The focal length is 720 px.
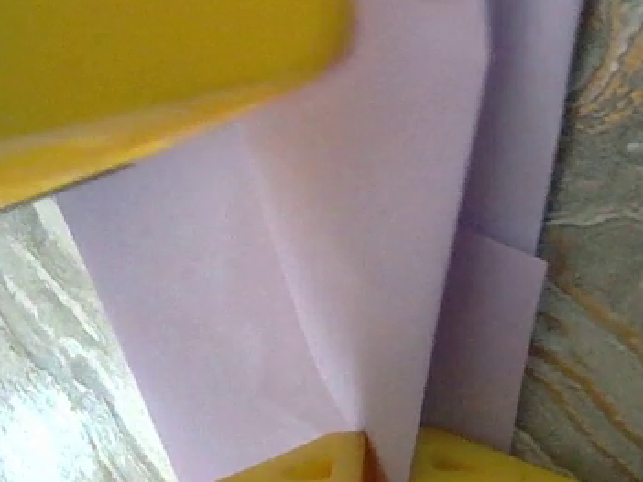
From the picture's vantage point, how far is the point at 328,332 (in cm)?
9.8

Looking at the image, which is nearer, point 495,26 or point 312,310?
point 495,26

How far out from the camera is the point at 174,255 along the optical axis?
119mm

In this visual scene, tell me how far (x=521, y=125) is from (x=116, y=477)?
0.110 m

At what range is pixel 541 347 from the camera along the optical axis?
80 mm

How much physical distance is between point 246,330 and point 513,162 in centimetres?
5.4

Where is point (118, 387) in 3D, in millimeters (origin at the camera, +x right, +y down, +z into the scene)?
(-37, 27, 137)

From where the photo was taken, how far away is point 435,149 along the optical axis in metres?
0.079

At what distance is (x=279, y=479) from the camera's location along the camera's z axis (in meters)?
0.078

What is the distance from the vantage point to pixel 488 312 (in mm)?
81

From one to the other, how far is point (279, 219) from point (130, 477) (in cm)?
6.9

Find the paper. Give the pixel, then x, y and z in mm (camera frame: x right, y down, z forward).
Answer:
[394, 118], at (8, -14, 81)

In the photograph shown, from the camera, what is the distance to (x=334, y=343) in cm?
9.7

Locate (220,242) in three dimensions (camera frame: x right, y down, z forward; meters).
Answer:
(-0.015, 0.000, 0.112)

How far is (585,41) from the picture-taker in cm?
6.9

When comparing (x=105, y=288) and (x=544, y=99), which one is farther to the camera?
(x=105, y=288)

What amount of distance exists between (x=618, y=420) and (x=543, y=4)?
0.147 feet

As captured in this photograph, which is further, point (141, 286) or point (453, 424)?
point (141, 286)
